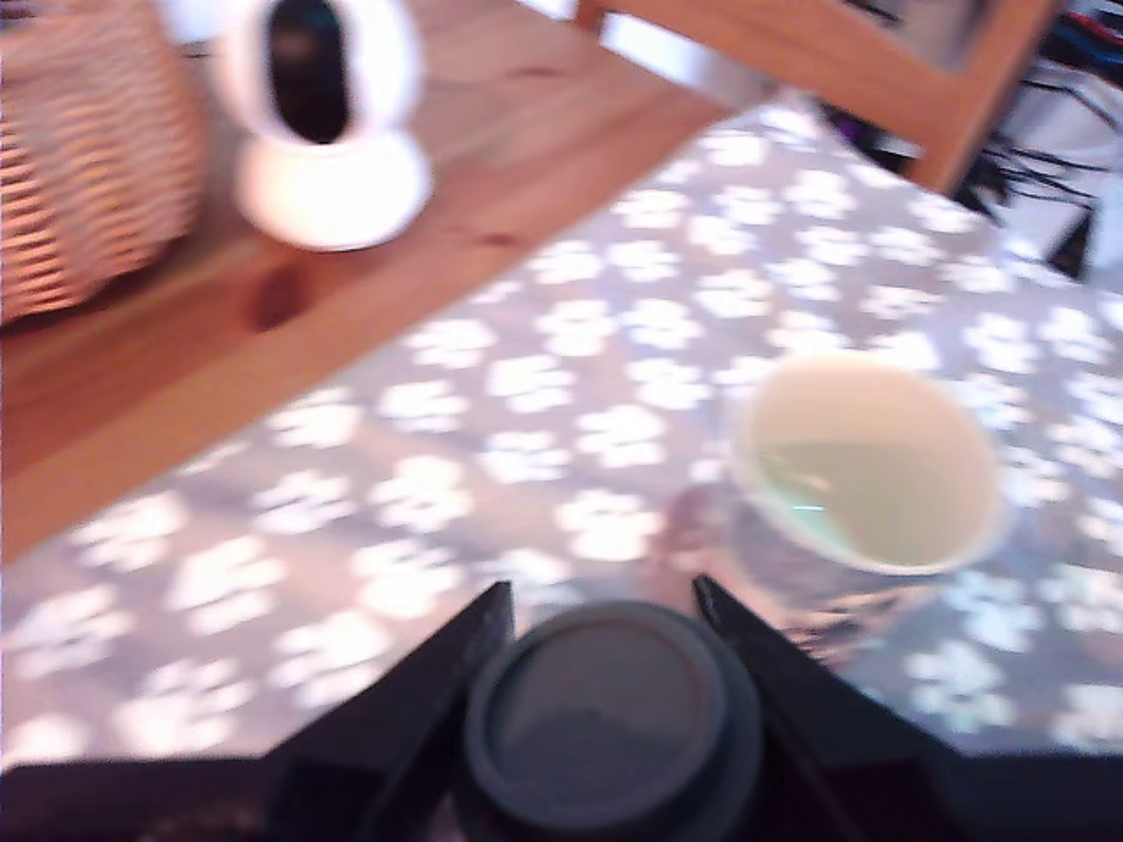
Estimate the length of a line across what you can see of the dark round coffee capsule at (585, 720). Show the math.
True size ≈ 3.2 cm
Endpoints: (464, 720), (760, 720)
Size in pixels = 760 - 464 = 296 px
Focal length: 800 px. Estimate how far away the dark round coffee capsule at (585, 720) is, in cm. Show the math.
Depth = focal length · true size / size in pixels = 800 · 3.2 / 296 = 8.6 cm
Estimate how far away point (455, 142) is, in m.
0.457
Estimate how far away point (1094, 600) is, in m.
0.303
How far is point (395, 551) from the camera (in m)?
0.287
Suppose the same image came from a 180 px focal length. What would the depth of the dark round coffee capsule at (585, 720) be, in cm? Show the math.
Depth = focal length · true size / size in pixels = 180 · 3.2 / 296 = 1.9 cm
